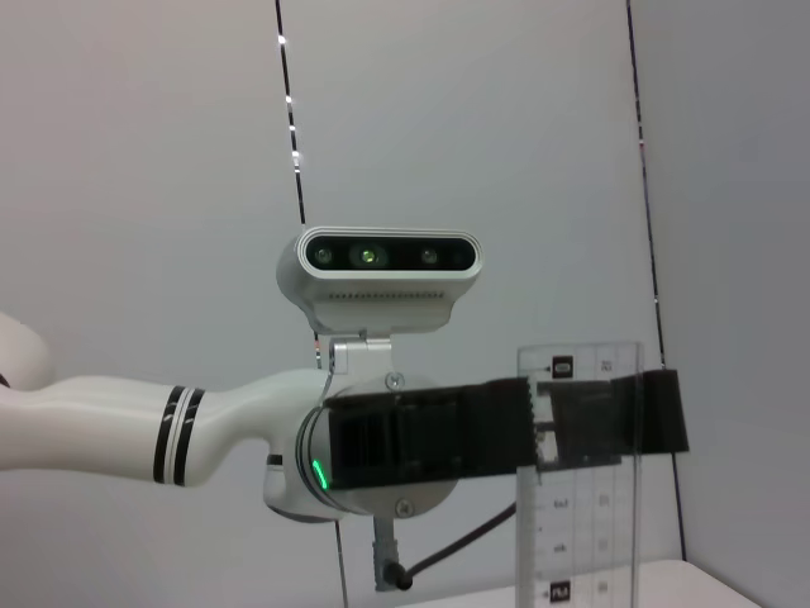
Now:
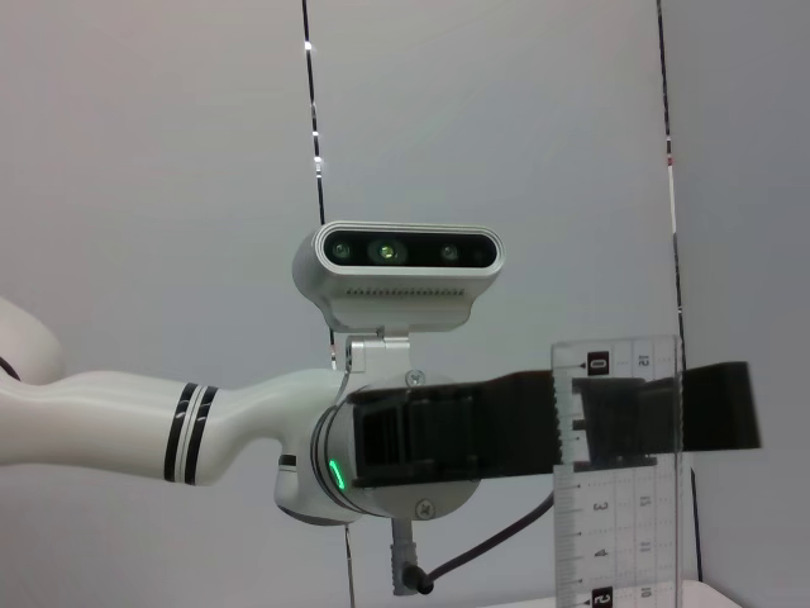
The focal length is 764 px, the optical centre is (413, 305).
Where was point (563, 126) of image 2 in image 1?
[539, 121]
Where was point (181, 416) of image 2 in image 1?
[169, 418]
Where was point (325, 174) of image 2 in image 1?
[304, 167]
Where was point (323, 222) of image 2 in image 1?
[303, 219]
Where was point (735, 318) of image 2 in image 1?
[709, 308]
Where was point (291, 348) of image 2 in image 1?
[273, 347]
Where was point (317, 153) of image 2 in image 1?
[294, 148]
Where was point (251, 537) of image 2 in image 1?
[237, 535]
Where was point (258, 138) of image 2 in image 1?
[236, 138]
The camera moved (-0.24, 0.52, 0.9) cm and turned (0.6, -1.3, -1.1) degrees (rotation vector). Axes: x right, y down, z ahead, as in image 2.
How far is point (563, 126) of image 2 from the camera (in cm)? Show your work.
Match in image 1: (539, 121)
Lens distortion: small
Without the rotation = (539, 121) rotated by (-0.6, 1.3, 1.1) degrees = (560, 131)
Disparity in y = 131 − 126 = 5 px, too small to triangulate
Depth ≈ 86.9 cm
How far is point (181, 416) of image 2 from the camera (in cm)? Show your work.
Match in image 1: (169, 418)
Lens distortion: small
Without the rotation = (169, 418) rotated by (-0.6, 1.3, 1.1) degrees = (185, 421)
Disparity in y = 421 − 416 = 5 px, too small to triangulate
Depth ≈ 43.8 cm
